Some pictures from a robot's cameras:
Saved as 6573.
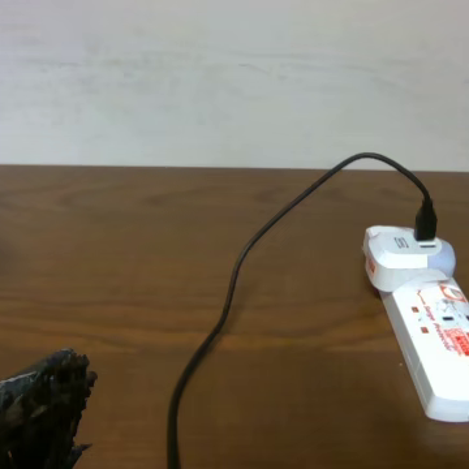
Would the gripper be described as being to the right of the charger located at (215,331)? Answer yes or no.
Yes

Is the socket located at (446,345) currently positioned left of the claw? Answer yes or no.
No

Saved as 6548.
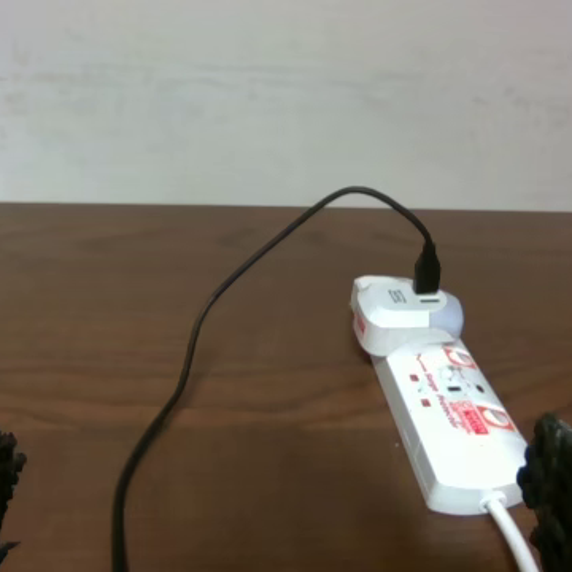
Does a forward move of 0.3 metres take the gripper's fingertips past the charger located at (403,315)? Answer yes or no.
Yes

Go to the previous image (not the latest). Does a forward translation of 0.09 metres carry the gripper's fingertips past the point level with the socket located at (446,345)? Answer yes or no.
No

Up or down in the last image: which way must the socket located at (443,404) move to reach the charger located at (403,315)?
up

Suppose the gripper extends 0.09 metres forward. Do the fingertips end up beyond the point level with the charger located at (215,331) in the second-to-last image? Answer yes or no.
No

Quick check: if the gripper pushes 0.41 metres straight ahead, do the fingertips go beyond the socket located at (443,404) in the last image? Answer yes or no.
Yes

